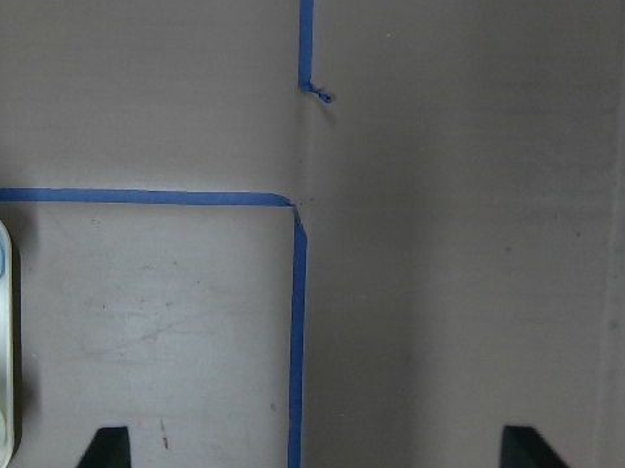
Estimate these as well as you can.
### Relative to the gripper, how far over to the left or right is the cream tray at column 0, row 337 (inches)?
left: 9.0

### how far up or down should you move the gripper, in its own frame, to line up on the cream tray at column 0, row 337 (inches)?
down: 2.7

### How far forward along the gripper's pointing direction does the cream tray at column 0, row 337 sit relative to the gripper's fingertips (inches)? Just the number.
12.0

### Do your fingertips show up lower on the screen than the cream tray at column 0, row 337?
yes

